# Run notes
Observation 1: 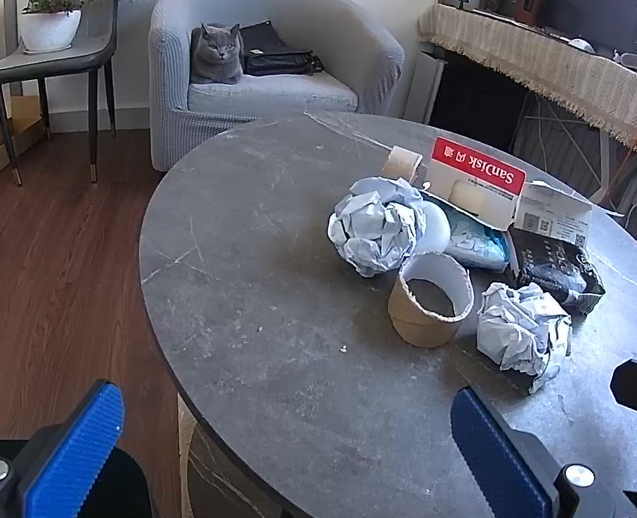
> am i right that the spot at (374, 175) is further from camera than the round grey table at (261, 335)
Yes
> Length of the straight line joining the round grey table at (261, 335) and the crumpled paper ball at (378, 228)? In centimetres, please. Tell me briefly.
Just about 8.2 centimetres.
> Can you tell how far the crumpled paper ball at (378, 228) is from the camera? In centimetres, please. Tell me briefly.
That's 21.4 centimetres.
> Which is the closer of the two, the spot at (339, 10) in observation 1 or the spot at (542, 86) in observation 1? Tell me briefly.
The spot at (542, 86) in observation 1.
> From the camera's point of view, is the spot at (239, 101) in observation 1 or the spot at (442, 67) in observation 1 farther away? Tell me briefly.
The spot at (442, 67) in observation 1 is further away.
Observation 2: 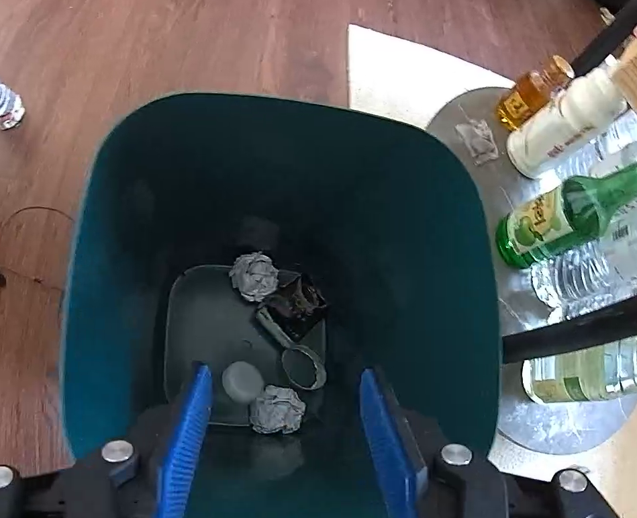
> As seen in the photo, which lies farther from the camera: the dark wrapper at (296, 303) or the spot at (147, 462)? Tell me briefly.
The dark wrapper at (296, 303) is further away.
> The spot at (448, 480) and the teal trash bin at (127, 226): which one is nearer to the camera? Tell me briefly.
Pretty sure it's the spot at (448, 480).
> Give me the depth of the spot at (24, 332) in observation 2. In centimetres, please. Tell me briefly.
Around 38.9 centimetres.
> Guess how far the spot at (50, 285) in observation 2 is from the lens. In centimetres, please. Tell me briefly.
It's roughly 41.2 centimetres from the lens.
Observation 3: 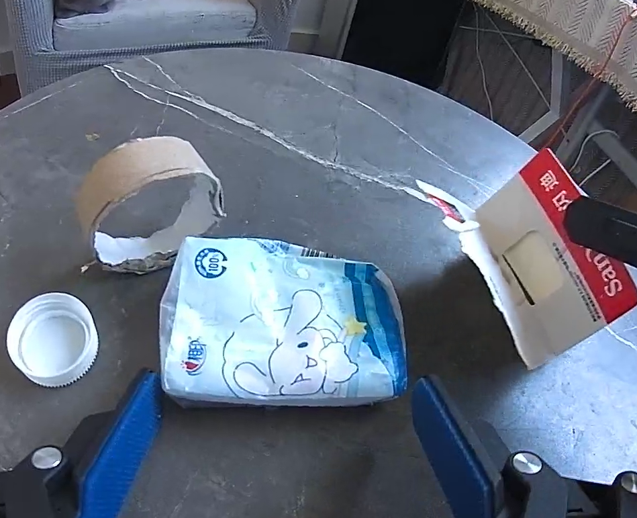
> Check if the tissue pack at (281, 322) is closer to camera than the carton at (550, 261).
Yes
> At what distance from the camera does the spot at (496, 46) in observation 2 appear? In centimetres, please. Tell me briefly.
Somewhere near 75.0 centimetres.
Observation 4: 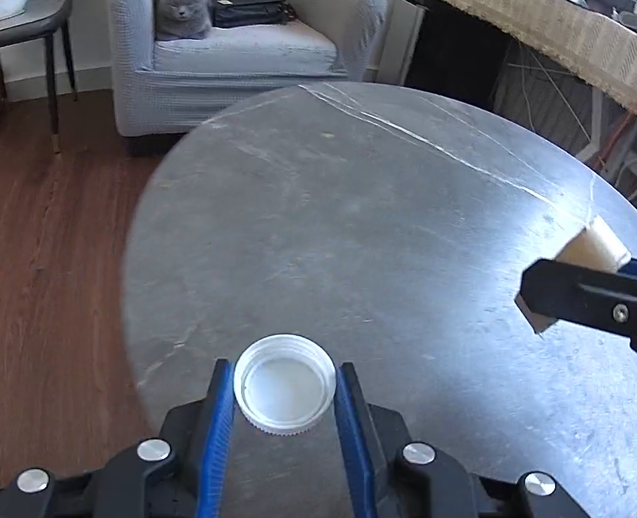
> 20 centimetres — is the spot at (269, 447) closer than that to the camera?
Yes
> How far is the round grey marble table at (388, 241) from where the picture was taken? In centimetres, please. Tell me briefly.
22.8 centimetres or so.
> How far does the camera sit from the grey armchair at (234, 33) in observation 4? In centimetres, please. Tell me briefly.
Its depth is about 93.6 centimetres.
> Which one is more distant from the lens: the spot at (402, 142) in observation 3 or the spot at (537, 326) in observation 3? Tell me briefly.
My answer is the spot at (402, 142) in observation 3.
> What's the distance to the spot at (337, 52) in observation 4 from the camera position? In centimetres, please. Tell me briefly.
Looks like 101.4 centimetres.
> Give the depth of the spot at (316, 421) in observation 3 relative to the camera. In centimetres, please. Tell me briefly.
12.4 centimetres or so.
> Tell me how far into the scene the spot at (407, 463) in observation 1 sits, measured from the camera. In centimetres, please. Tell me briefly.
Approximately 14.7 centimetres.
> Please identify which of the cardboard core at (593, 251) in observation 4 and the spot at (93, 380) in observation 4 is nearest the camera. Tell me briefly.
It's the cardboard core at (593, 251) in observation 4.
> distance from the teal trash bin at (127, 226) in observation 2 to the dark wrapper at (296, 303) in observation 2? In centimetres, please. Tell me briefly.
24.0 centimetres or so.
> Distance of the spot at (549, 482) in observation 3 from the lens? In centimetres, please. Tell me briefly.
I'd estimate 6.4 centimetres.
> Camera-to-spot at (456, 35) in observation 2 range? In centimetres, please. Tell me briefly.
About 72.0 centimetres.
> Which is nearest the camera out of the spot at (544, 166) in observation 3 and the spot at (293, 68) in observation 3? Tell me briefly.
The spot at (544, 166) in observation 3 sits closer.
